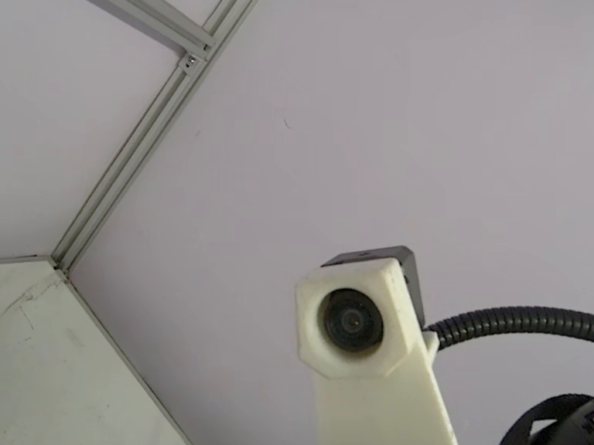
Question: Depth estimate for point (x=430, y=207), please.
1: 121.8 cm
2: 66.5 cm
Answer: 2

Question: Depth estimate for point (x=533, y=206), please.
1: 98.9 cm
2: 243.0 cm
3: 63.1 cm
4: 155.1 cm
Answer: 3

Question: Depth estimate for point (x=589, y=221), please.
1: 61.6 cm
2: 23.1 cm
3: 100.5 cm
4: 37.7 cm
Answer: 1

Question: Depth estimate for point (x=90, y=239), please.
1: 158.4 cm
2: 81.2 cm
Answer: 2

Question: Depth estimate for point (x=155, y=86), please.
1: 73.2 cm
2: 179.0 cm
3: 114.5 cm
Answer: 1

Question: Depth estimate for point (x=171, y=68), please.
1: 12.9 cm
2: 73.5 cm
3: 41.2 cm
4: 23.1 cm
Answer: 2

